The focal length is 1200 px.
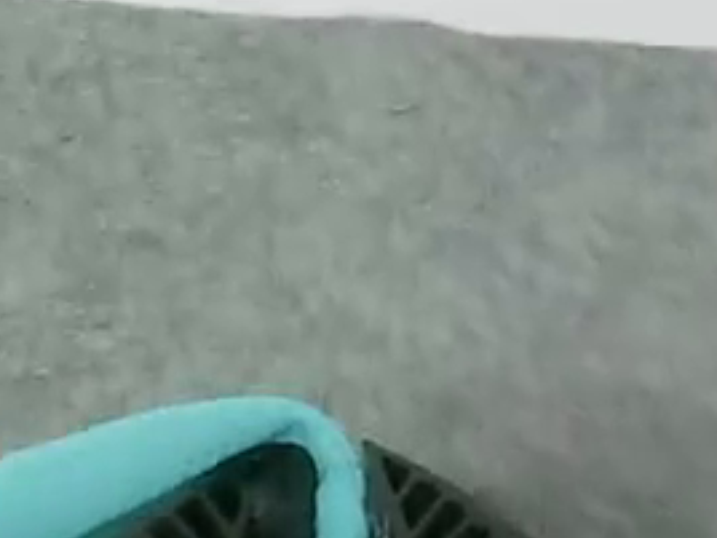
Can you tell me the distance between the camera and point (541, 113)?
0.385m

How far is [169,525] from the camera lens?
116mm

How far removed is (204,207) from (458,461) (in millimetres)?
104

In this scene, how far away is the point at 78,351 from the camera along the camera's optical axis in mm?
312

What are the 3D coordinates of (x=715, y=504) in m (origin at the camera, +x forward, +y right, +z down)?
(0.307, 0.092, 0.061)

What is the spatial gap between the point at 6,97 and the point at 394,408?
15.0cm

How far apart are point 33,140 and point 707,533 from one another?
0.707ft

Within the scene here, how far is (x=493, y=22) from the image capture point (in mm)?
407

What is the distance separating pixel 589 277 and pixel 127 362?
0.133m

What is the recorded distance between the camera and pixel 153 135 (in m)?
0.359

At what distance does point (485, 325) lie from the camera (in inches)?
13.07

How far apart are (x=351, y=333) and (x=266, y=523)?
20.3 cm

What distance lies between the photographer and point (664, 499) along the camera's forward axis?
1.006ft

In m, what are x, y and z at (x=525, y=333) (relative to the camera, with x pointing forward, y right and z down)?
(0.332, 0.046, 0.018)

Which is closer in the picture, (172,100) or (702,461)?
(702,461)

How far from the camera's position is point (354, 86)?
0.382 meters

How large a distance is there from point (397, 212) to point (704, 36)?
140 mm

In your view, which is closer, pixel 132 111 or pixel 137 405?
pixel 137 405

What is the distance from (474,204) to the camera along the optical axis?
0.358 meters

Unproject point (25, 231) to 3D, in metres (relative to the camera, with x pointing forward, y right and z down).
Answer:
(0.333, -0.090, -0.010)

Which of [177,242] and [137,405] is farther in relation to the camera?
[177,242]
